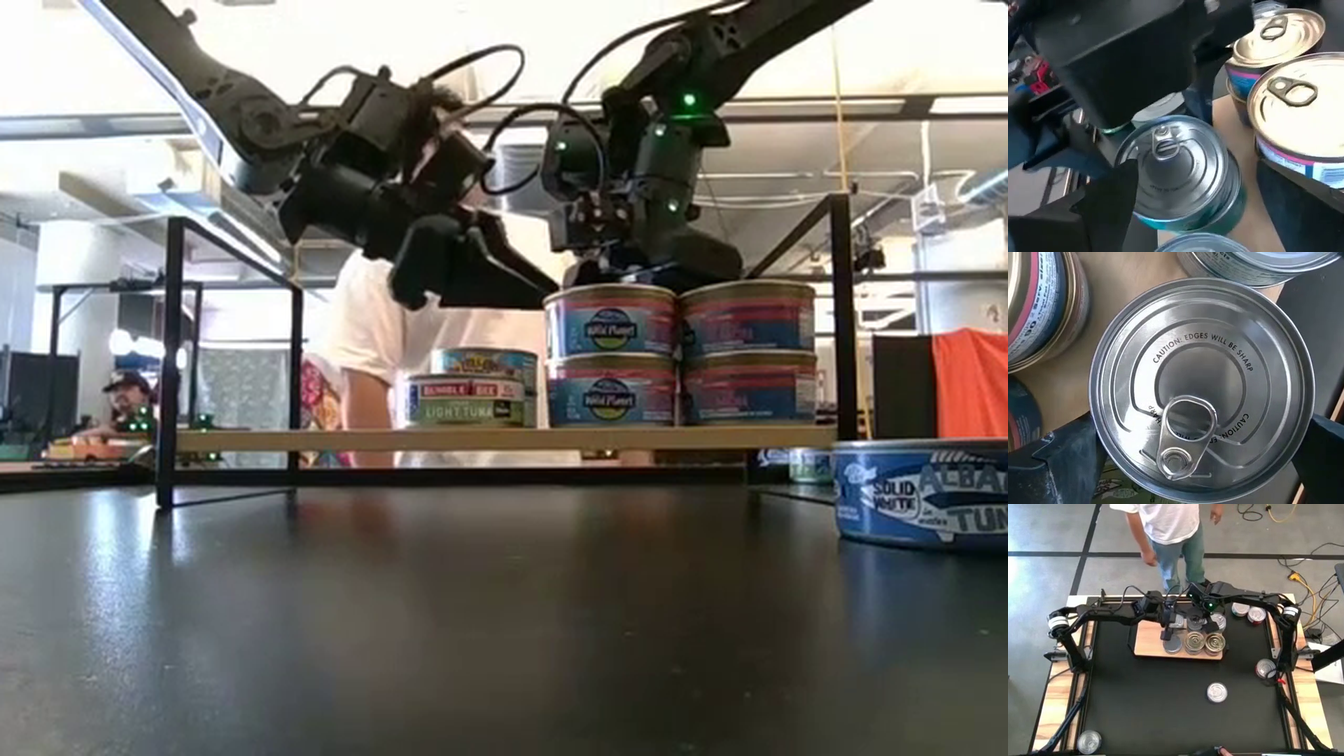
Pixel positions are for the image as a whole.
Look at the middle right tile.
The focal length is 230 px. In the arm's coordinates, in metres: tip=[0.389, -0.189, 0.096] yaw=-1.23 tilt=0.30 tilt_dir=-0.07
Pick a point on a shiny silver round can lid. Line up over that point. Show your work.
Shiny silver round can lid: pixel (1201, 388)
Where the gripper would land: (1201, 416)
Error right in the picture ≈ -0.004 m
Error up in the picture ≈ 0.015 m
Picture right, in the arm's axes = (cos(yaw), sin(yaw)) = (cos(-1.23), sin(-1.23)) = (0.334, -0.942)
Picture up, in the arm's axes = (-sin(yaw), cos(yaw)) = (0.942, 0.334)
Move = error right · picture right + error up · picture up = -0.004 · (0.334, -0.942) + 0.015 · (0.942, 0.334) = (0.013, 0.009) m
New position = tip + move = (0.389, -0.189) + (0.013, 0.009) = (0.402, -0.180) m
Distance to move = √(0.013² + 0.009²) = 0.016 m
Lined up already (within 0.02 m)? 0.016 < 0.02, so yes
